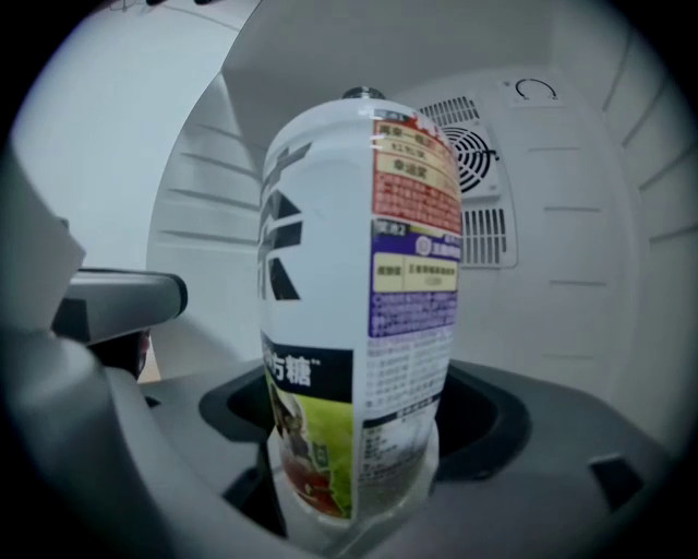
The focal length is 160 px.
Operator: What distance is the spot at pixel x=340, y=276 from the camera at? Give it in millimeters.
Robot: about 59 millimeters
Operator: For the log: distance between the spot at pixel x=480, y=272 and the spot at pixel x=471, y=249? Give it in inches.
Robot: about 0.9 inches
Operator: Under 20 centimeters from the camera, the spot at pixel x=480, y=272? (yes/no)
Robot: yes
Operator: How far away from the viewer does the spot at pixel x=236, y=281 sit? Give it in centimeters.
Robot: about 15.7 centimeters
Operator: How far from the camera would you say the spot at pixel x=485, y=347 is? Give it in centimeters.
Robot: about 11.8 centimeters
